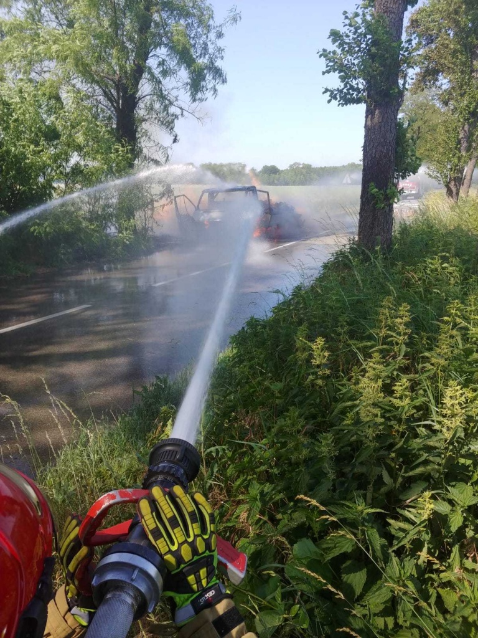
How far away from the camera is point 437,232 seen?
7988mm

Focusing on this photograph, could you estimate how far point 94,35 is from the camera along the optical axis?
15344mm

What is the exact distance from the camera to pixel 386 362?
11.2 feet

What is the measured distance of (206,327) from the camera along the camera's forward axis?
789 centimetres

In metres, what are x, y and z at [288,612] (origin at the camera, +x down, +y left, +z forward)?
(1.25, -0.21, 2.21)

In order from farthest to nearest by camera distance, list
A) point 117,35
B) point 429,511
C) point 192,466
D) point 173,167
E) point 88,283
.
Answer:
point 173,167 → point 117,35 → point 88,283 → point 429,511 → point 192,466

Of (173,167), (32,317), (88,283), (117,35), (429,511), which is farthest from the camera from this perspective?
(173,167)

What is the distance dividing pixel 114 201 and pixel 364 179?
10.2 m

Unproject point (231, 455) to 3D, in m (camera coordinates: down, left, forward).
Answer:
(0.84, 0.04, 3.21)

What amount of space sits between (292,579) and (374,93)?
20.6 feet

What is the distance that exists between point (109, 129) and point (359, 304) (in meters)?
13.4

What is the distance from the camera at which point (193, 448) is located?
164cm

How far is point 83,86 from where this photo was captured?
16172 millimetres

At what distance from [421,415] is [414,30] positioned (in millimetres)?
19081

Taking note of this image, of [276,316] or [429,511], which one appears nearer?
[429,511]

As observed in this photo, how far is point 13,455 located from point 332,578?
9.01ft

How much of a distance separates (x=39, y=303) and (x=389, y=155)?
640 cm

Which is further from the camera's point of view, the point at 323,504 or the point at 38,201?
the point at 38,201

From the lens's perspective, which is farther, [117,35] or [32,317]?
[117,35]

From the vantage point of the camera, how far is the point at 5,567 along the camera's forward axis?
3.23 ft

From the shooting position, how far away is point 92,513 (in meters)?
1.33

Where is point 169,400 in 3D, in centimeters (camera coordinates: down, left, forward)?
(70, 60, 450)

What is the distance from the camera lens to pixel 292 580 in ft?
7.49
